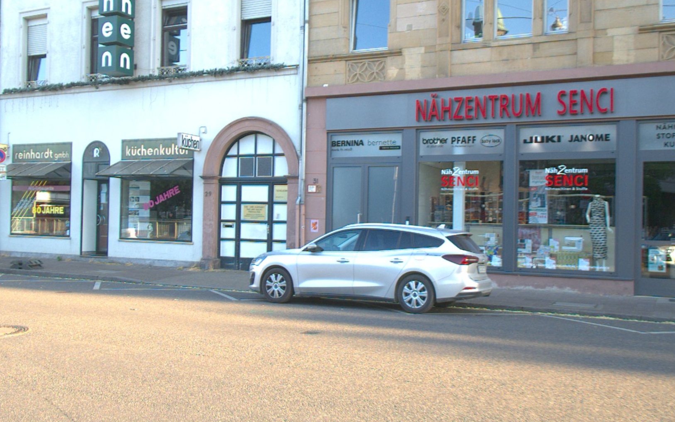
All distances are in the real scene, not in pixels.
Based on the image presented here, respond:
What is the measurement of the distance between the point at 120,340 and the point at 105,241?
15.6 meters

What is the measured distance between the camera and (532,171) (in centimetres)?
1562

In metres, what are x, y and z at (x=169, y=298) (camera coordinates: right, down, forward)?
(-3.23, 1.60, 13.00)

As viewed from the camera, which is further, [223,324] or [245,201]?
[245,201]

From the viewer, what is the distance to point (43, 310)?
1082 centimetres

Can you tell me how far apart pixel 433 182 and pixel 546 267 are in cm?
432

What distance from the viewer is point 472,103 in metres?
15.4

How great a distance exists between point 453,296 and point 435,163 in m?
7.01

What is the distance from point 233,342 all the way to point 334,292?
415 centimetres

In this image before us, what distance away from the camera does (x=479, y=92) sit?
15397 millimetres

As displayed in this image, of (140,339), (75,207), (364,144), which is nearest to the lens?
(140,339)

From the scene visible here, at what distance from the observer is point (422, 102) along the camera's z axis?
1594 centimetres

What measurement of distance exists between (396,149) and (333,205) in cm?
211

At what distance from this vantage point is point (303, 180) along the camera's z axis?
17.3 m

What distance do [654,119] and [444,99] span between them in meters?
4.53

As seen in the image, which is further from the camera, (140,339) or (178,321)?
(178,321)

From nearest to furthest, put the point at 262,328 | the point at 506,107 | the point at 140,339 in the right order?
the point at 140,339 → the point at 262,328 → the point at 506,107

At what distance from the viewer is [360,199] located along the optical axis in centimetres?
1681

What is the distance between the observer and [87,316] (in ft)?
32.5

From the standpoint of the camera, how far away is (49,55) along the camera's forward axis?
2161 centimetres

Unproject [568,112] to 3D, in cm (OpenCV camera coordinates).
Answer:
(502, -204, 1449)

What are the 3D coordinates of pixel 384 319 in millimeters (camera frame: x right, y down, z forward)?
(726, 1600, 10423)

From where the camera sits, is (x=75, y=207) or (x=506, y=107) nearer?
(x=506, y=107)
